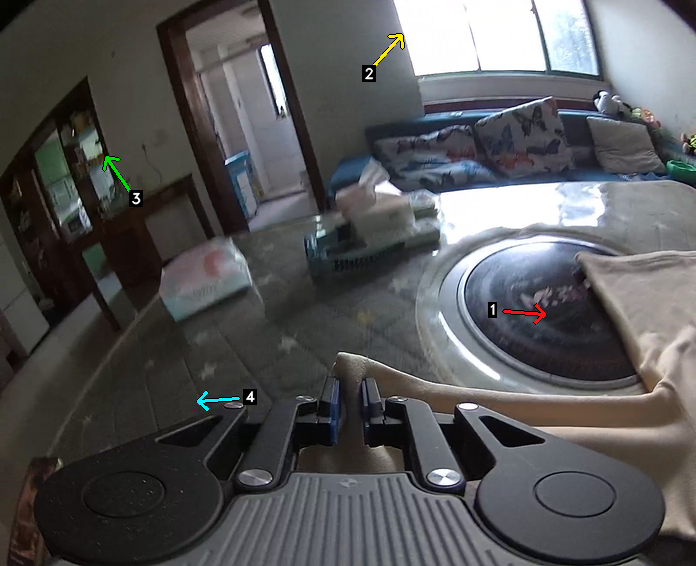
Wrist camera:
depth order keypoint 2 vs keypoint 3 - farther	keypoint 3
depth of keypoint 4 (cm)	26.5
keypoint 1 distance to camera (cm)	25.6
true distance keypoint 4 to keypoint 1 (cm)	32.7
